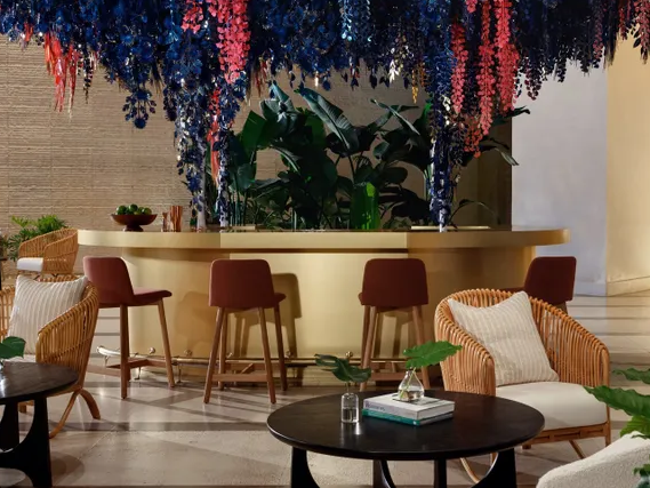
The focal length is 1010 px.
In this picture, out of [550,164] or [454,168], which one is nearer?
[454,168]

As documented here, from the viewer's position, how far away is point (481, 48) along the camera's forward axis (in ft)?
17.6

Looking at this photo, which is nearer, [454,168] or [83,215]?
[454,168]

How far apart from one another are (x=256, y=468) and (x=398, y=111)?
157 inches

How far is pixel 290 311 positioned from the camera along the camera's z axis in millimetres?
7106

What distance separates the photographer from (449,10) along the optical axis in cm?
507

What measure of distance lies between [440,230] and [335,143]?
1.83 m

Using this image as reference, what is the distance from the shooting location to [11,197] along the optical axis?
1479cm

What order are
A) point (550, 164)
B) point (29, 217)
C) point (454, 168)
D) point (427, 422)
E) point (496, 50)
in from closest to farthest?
1. point (427, 422)
2. point (496, 50)
3. point (454, 168)
4. point (550, 164)
5. point (29, 217)

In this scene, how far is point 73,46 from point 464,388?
324 centimetres

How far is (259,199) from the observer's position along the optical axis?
8102 mm

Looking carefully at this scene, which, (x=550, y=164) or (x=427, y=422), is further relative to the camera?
(x=550, y=164)

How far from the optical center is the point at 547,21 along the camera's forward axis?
6.02 metres

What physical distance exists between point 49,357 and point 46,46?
1968 millimetres

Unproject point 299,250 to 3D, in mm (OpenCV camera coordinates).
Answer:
(-169, 46, 6980)

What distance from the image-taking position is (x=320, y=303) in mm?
7074

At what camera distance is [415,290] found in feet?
20.9

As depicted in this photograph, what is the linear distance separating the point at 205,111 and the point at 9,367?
5.12ft

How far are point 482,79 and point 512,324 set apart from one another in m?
1.51

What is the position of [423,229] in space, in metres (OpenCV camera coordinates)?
(0.73, -0.11, 7.44)

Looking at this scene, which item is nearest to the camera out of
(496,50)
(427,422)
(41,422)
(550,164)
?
(427,422)

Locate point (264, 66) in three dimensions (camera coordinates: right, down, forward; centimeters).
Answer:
(-39, -114, 652)

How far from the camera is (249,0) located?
5.00 metres
